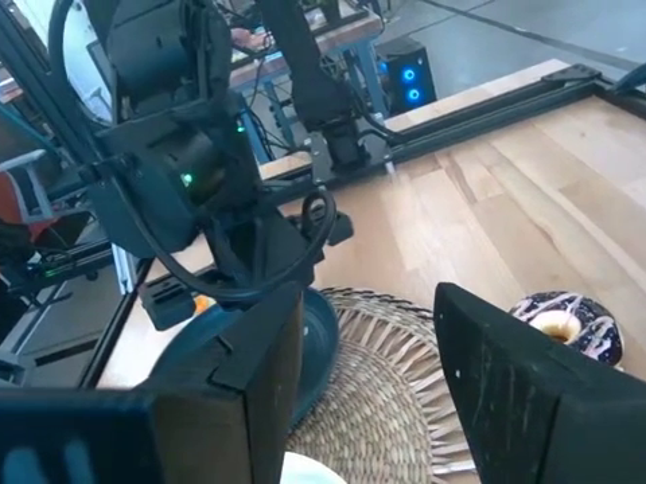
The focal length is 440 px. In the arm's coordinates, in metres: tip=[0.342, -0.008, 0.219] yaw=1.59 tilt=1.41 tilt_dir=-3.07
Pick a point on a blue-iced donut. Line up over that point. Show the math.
Blue-iced donut: at (561, 313)
Where the gripper would land: below the image
Error right in the image ≈ 0.108 m
Error up in the image ≈ 0.166 m
Image right, in the arm's axes = (cos(yaw), sin(yaw)) = (cos(1.59), sin(1.59)) = (-0.019, 1.000)
Image up, in the arm's axes = (-sin(yaw), cos(yaw)) = (-1.000, -0.019)
Move = error right × image right + error up × image up = 0.108 × (-0.019, 1.000) + 0.166 × (-1.000, -0.019) = (-0.168, 0.105) m
New position = tip + move = (0.342, -0.008) + (-0.168, 0.105) = (0.174, 0.097) m
Distance to move = √((-0.168)² + 0.105²) = 0.198 m
Already lined up (within 0.02 m)? 0.198 ≥ 0.02, so no
